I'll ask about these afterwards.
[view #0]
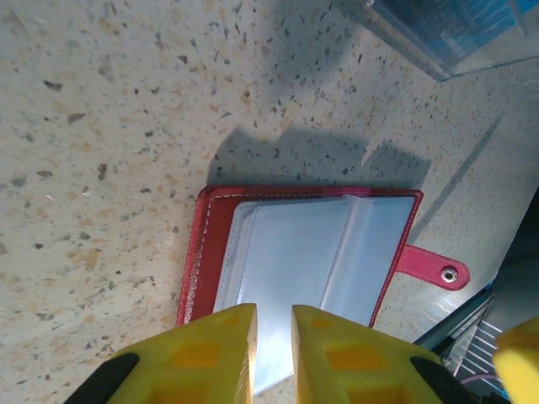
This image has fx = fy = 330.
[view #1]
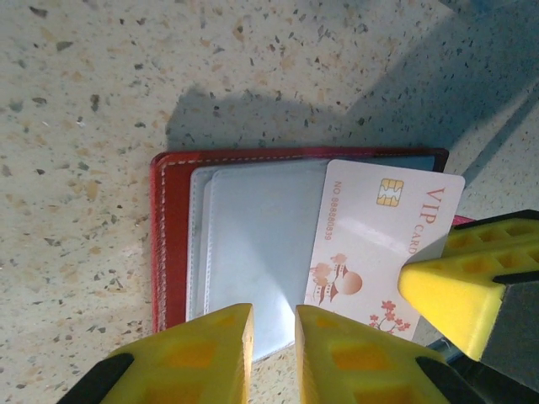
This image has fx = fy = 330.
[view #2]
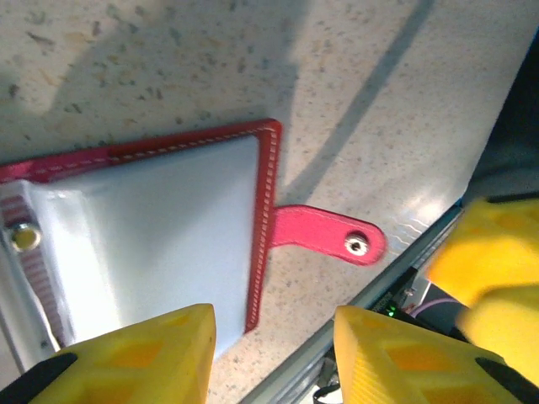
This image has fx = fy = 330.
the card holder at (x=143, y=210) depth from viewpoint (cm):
8
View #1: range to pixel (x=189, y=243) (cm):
11
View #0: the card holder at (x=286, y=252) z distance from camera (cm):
13
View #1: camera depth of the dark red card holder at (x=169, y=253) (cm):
11
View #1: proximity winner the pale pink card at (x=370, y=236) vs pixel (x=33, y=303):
pixel (x=33, y=303)
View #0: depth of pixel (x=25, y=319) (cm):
8
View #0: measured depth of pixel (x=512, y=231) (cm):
51
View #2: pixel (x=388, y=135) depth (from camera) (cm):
20
